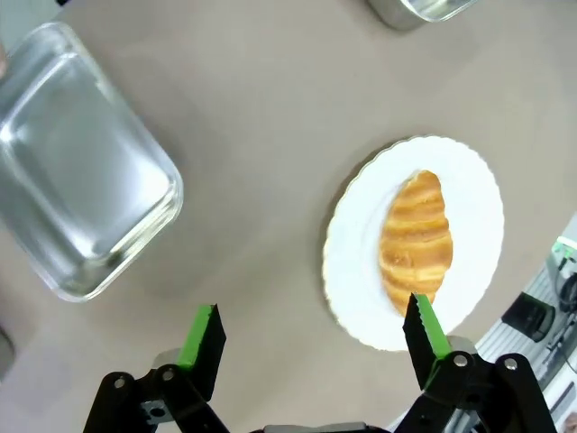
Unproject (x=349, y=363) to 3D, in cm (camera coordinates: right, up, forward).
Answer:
(6.5, -15.2, 32.4)

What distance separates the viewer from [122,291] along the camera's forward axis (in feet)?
0.840

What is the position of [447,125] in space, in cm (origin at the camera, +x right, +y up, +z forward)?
(16.2, 9.7, 29.6)

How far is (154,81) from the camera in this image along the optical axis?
0.230 meters

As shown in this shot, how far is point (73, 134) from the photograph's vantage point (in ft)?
0.723

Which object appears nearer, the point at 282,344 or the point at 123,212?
the point at 123,212

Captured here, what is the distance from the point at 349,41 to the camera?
0.259 metres

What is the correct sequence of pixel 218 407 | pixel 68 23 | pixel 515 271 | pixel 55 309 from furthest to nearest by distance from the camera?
pixel 515 271 > pixel 218 407 > pixel 55 309 > pixel 68 23

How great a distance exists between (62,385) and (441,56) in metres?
0.526

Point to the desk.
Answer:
(270, 136)

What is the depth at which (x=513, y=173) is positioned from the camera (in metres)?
0.330

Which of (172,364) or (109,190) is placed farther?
(109,190)

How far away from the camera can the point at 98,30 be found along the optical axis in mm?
208

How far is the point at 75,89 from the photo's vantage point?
0.697ft

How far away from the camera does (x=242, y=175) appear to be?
262 millimetres

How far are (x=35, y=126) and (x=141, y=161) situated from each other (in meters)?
0.107

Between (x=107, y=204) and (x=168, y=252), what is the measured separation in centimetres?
6.5

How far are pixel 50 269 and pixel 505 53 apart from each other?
0.516 metres
